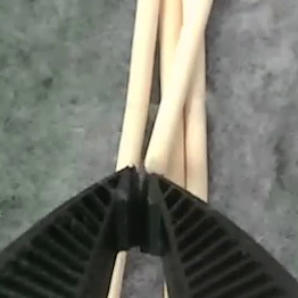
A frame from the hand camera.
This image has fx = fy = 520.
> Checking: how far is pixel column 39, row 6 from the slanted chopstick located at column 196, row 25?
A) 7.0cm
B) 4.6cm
B
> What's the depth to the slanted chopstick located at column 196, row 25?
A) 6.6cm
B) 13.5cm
B
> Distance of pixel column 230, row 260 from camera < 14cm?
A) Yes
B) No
A
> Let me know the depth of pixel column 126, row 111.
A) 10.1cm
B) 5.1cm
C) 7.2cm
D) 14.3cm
D
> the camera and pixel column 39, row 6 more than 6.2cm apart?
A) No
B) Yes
B
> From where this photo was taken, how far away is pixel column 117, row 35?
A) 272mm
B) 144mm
B
